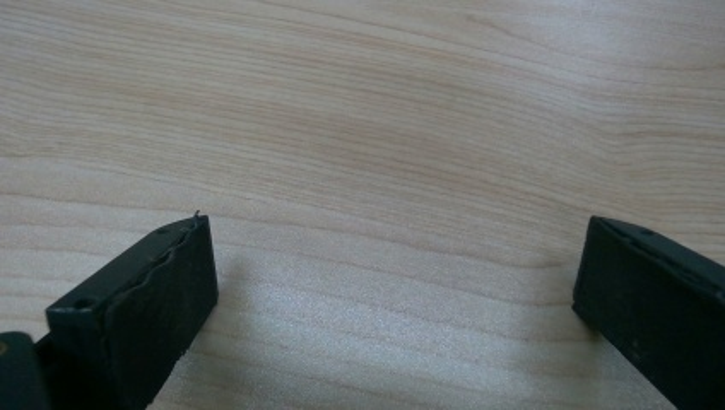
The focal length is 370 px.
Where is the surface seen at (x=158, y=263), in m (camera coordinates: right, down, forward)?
(-0.036, 0.010, 0.065)

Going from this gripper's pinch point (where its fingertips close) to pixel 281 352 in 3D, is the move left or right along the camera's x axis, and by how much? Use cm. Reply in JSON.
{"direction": "left", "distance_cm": 2.9}

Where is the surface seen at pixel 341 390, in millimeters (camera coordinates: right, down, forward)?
(-5, 45, 90)

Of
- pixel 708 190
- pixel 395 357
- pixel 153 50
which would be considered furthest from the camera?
pixel 153 50

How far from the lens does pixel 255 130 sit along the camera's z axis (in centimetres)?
12.3

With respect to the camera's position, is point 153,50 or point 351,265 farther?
point 153,50

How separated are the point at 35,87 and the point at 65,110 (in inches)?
0.69

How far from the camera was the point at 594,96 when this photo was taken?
13.0 cm

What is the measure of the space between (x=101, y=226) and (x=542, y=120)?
0.142 m

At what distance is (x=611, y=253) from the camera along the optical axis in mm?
75

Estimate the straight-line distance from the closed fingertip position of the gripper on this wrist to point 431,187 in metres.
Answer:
0.018

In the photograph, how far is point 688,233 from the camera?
0.353 ft

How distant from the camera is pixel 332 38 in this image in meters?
0.142

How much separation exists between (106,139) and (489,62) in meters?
0.135

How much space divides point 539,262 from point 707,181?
0.208ft

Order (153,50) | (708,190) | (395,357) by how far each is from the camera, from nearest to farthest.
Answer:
(395,357) < (708,190) < (153,50)

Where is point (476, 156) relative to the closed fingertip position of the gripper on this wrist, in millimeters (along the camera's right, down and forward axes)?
(28, -22, 7)

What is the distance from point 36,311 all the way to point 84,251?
18 mm

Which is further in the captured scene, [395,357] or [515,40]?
[515,40]

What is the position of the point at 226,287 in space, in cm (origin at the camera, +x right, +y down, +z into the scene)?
(-3.7, 2.3, 10.1)

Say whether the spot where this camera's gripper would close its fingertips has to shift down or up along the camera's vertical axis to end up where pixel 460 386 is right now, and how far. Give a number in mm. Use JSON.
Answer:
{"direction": "down", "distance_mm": 38}

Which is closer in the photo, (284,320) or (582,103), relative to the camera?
(284,320)

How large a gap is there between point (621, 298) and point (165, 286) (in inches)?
3.41

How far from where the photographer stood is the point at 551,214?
111mm

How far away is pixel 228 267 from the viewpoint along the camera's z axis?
10.3cm

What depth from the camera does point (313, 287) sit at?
0.331 ft

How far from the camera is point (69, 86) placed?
131 mm
